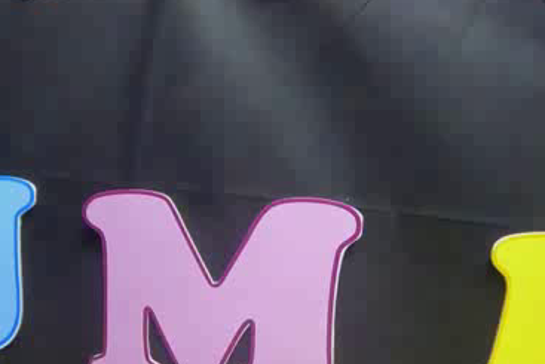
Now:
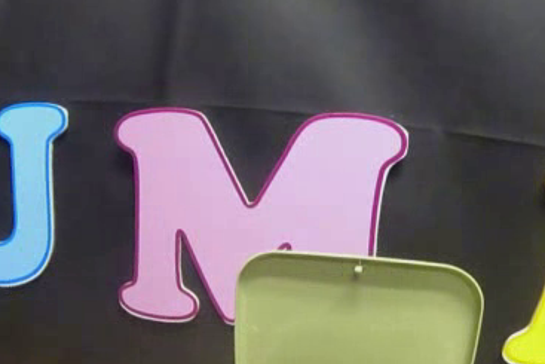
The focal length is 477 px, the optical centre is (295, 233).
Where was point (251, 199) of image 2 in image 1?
[216, 279]
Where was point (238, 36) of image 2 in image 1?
[202, 118]
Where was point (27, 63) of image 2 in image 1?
out of view
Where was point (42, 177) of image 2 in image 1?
[10, 251]
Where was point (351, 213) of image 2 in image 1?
[310, 292]
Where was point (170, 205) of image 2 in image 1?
[137, 284]
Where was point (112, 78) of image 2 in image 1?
[80, 154]
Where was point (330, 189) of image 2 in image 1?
[290, 270]
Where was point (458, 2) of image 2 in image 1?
[410, 85]
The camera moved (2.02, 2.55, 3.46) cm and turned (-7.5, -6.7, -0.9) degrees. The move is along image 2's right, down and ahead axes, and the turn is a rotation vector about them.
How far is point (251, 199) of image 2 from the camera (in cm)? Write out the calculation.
Same point in image 1: (216, 279)
Lens distortion: too large to triangulate
Depth by eye ≈ 52.1 cm
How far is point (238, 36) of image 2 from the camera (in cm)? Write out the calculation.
Same point in image 1: (202, 118)
Lens distortion: too large to triangulate
Depth by eye ≈ 49.8 cm
